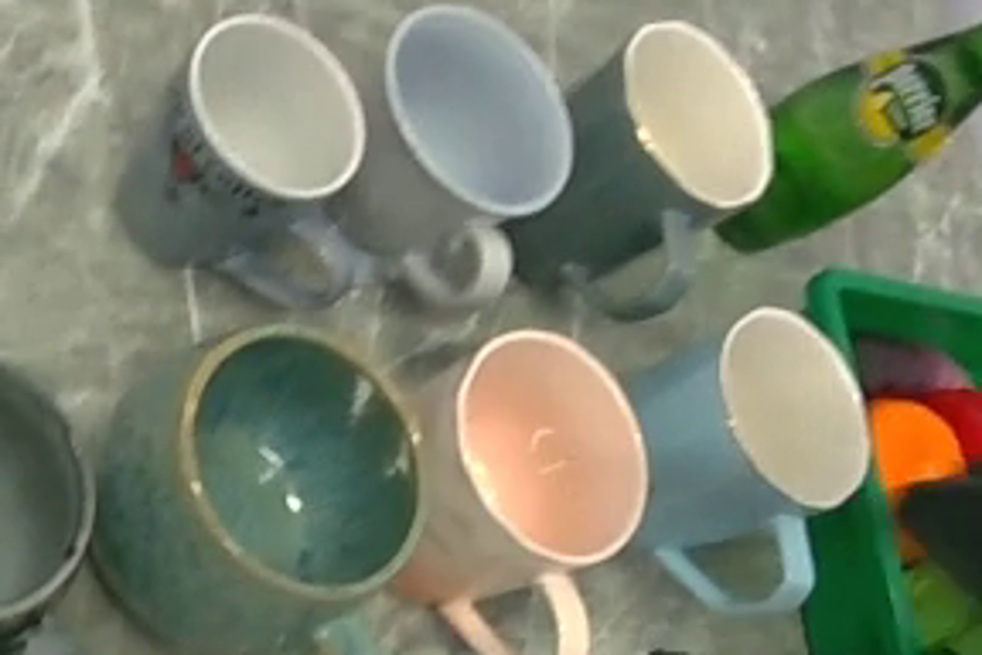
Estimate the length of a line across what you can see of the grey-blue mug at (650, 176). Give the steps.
Real size ~ 11.9 cm
Edge pixels: (589, 302), (716, 41)
Size in the image = sqrt((716 - 589)**2 + (302 - 41)**2) = 290 px
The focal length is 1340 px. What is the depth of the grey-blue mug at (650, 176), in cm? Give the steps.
Distance from the camera = focal length * real size / size in the image = 1340 * 11.9 / 290 = 55.0 cm
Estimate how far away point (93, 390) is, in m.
0.491
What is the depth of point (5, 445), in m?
0.413
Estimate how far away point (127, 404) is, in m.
0.440
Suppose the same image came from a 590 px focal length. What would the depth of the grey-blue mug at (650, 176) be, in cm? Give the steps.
Distance from the camera = focal length * real size / size in the image = 590 * 11.9 / 290 = 24.2 cm
